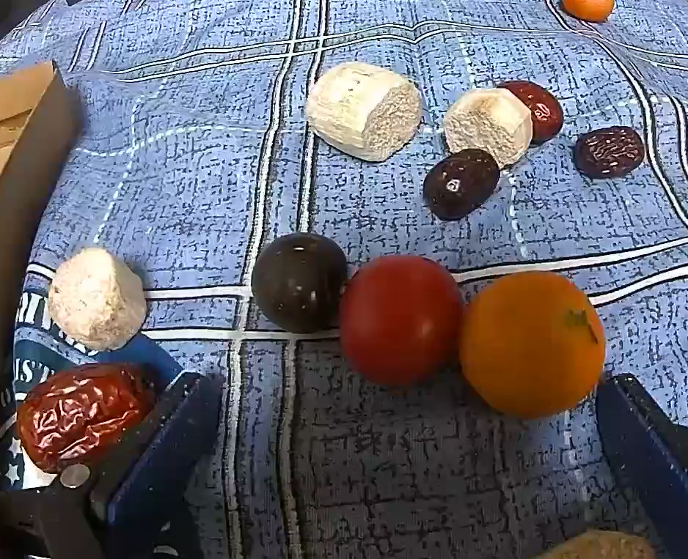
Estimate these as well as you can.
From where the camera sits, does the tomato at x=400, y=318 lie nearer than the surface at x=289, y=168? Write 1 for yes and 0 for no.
1
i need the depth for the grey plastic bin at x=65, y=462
not in the image
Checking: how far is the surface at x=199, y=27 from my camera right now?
23.3 cm
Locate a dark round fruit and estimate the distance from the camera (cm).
x=299, y=292, 11.4 cm
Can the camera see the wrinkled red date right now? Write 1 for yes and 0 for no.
1
